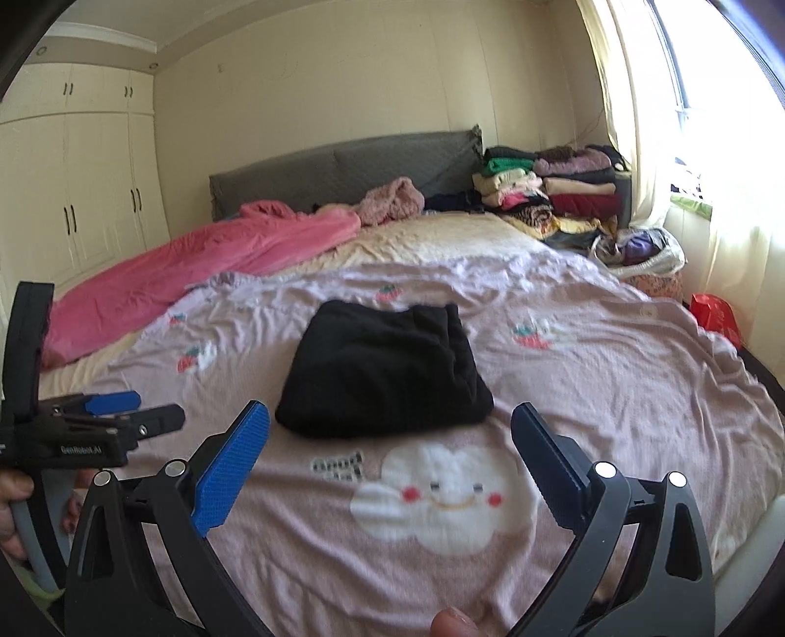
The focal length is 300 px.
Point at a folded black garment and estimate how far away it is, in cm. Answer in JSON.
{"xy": [387, 372], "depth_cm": 27.6}
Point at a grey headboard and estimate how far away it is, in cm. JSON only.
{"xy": [343, 166], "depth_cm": 196.5}
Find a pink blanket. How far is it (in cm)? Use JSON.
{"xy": [196, 274], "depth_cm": 84.7}
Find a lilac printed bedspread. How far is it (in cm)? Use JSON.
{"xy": [613, 372], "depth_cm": 28.7}
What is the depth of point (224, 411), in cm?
32.4
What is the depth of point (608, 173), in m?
1.340
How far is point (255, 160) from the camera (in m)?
2.082
